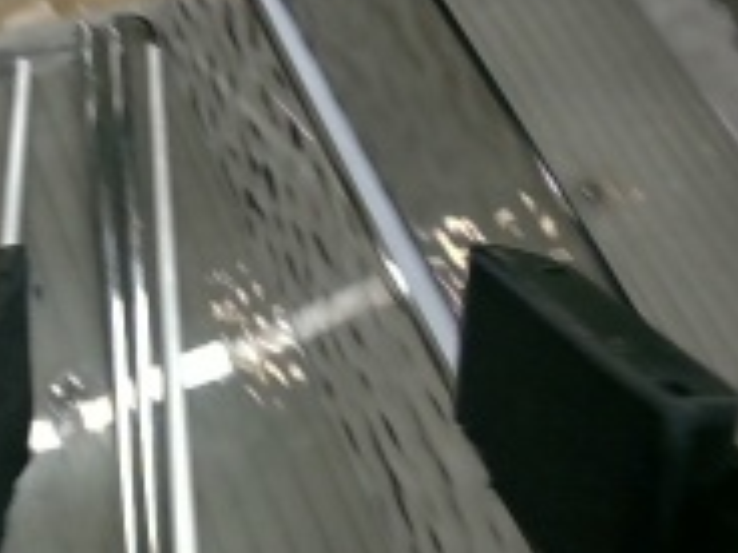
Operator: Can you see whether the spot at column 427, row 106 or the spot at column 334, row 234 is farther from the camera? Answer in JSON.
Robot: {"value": "spot at column 427, row 106"}
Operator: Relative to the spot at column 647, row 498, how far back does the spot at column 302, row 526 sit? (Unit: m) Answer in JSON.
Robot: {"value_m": 0.181}
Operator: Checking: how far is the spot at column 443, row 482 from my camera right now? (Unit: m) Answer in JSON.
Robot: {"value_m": 0.228}
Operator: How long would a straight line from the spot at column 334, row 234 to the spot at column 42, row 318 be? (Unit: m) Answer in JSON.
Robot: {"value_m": 0.096}
